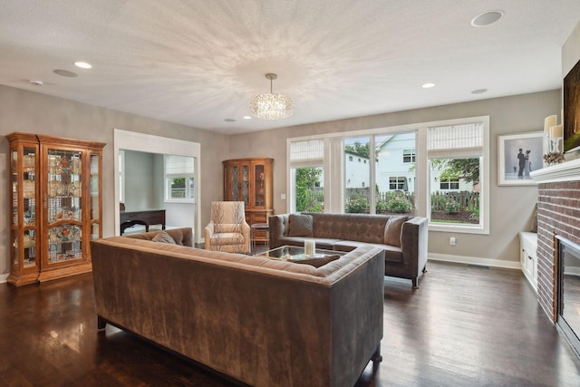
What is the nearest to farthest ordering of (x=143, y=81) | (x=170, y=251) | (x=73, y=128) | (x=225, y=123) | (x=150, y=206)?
(x=170, y=251) → (x=143, y=81) → (x=73, y=128) → (x=225, y=123) → (x=150, y=206)

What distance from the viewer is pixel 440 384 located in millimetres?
1808

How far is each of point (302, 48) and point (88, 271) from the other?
14.2 ft

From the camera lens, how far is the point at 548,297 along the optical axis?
9.07 ft

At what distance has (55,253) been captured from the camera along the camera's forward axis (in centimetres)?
408

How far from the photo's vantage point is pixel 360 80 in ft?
12.1

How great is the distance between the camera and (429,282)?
376 centimetres

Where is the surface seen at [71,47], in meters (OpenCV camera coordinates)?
(-2.15, -1.43, 2.80)

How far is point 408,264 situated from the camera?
3547 millimetres

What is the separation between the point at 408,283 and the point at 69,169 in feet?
16.7

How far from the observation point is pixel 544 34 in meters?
2.64

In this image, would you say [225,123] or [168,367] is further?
[225,123]

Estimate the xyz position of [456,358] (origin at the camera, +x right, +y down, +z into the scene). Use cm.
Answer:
(122, 121, 209)

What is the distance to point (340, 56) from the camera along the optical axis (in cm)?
303

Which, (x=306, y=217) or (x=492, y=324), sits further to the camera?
(x=306, y=217)

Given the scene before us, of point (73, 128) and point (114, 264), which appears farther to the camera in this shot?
point (73, 128)

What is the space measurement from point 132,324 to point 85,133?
3.80 metres

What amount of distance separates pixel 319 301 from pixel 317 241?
9.84ft

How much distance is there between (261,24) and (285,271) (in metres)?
2.09

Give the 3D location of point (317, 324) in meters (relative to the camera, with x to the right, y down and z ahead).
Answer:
(0.13, 0.62, 1.34)

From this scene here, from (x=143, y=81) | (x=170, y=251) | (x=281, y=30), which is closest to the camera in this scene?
(x=170, y=251)

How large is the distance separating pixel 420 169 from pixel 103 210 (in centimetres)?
551

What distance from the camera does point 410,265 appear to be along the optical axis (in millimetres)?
3535
